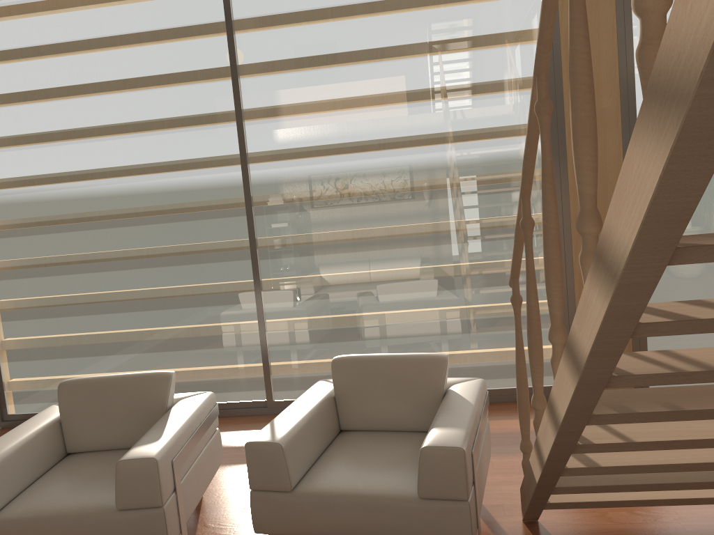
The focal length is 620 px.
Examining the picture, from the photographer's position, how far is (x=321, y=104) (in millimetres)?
4295

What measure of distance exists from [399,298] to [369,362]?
4.66 ft

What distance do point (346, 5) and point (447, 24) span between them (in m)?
0.70

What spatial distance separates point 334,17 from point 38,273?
290 centimetres

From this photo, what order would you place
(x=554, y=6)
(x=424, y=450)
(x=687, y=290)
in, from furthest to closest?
(x=687, y=290) → (x=424, y=450) → (x=554, y=6)

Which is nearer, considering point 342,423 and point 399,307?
point 342,423

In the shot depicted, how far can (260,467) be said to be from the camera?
8.06 feet

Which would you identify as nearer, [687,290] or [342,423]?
[342,423]

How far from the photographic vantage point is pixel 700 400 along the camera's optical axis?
172 centimetres

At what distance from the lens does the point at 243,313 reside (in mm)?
4549

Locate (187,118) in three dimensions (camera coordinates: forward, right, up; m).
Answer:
(4.44, -1.22, 1.07)

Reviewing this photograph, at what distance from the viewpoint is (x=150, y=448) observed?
2.48m

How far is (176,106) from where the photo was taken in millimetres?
4438

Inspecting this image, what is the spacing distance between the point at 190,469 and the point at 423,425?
108 cm

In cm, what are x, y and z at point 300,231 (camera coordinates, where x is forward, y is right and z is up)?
(441, -40, 26)

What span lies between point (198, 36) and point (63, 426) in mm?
2775

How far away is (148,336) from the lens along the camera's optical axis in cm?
465

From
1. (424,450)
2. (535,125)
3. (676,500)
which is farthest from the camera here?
(676,500)

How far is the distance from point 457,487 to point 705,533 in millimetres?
1158

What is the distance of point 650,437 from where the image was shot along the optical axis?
6.31 ft

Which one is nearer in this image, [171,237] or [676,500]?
[676,500]

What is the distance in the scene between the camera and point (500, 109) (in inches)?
164

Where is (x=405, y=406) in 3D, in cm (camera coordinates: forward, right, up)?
(291, 23, -65)
